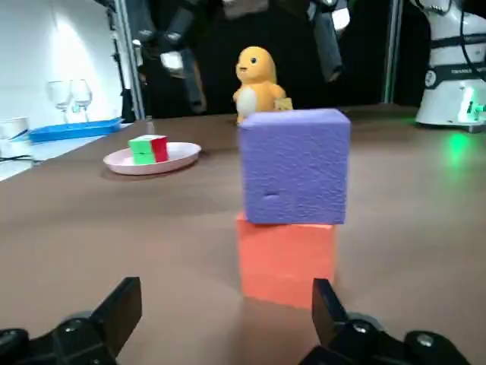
how much further does the gripper need to advance to be level with the orange block
Reply in plain English. Something like 3.5 cm.
So is the orange block left of the fingers, or right of them? Reply in plain English. I'd say right.
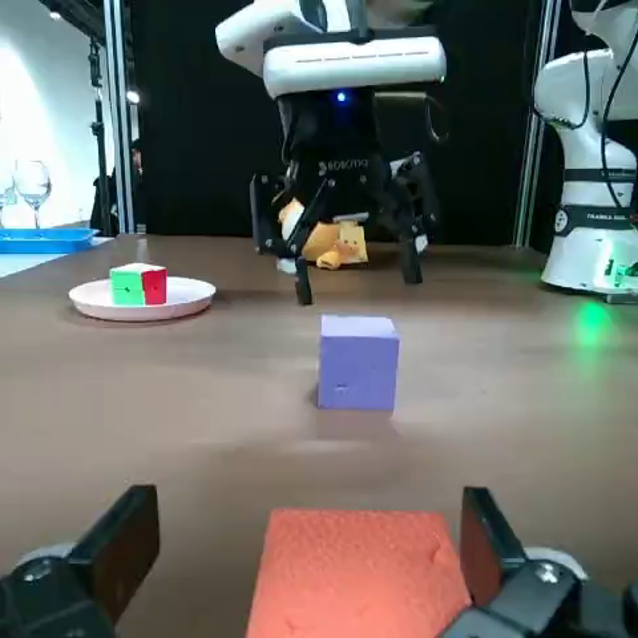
So is the orange foam square block at (358, 576) left of the fingers, or right of them? Reply in plain English. I'd say right.
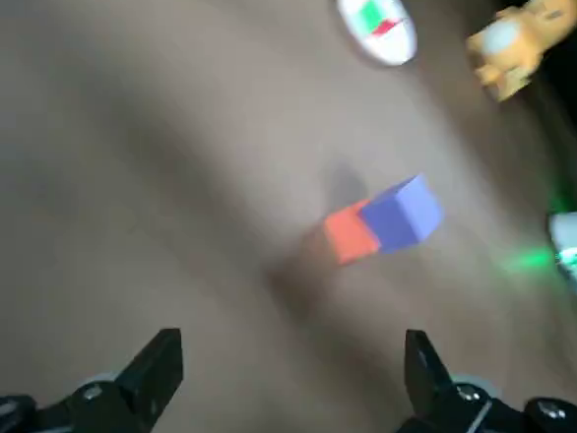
So is the purple block at (404, 214) left of the fingers, or right of them? Reply in plain English. I'd say right.
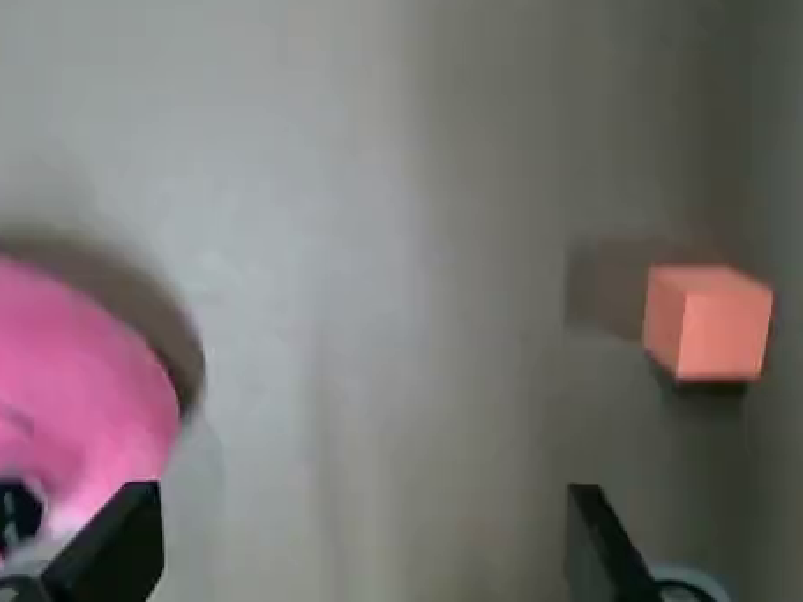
So is the pink plush left of the fingers, or right of them? Reply in plain English. I'd say left.
